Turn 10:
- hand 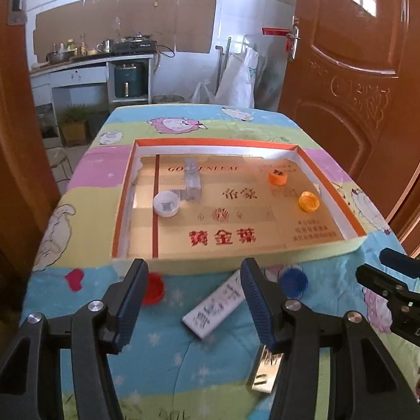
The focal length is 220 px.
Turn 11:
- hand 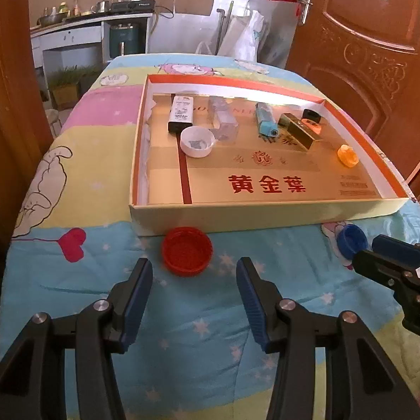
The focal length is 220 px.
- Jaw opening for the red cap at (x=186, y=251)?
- Around 3.2 cm across.
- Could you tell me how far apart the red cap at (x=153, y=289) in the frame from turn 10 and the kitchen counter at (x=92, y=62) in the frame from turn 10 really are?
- Roughly 165.1 cm in a straight line.
